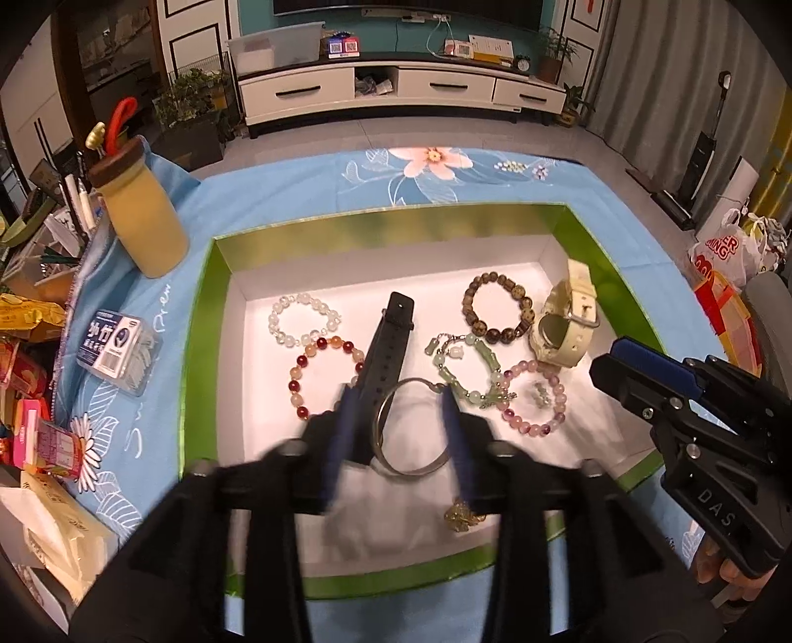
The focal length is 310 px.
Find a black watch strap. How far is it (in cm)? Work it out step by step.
Position in the image: (380, 371)
Endpoints: (361, 372), (395, 384)
Size in the image = √((395 − 361)² + (384 − 372)²) = 36 px
Actual size ≈ 2.1 cm
Depth = focal length × actual size / size in the image = 310 × 2.1 / 36 = 18.1 cm
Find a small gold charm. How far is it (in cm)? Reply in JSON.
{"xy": [460, 519], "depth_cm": 14.4}
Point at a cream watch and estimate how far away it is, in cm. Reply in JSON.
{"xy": [573, 313], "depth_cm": 16.7}
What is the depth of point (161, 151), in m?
1.03
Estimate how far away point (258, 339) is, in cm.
21.1
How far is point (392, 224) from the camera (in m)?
0.20
